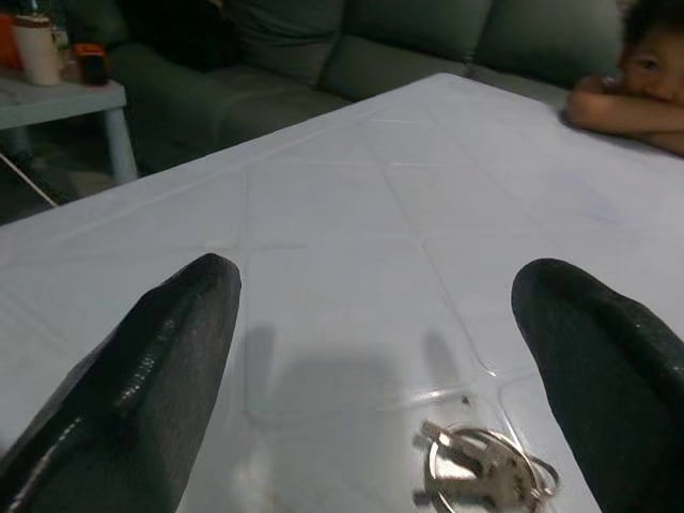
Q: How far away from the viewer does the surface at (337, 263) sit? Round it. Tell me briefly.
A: Approximately 10 inches.
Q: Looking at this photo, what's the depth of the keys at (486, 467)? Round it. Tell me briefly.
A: Roughly 7 inches.
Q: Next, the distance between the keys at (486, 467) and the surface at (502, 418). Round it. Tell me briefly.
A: They're about 1 inch apart.
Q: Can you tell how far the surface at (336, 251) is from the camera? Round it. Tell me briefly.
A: That's 11 inches.
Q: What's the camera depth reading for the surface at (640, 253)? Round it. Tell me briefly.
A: Estimated at 14 inches.
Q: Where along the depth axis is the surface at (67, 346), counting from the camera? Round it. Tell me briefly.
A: It's about 7 inches away.
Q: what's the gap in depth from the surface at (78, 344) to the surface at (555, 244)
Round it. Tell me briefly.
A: 6 inches farther.
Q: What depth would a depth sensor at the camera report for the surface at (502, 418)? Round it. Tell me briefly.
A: Maybe 8 inches.
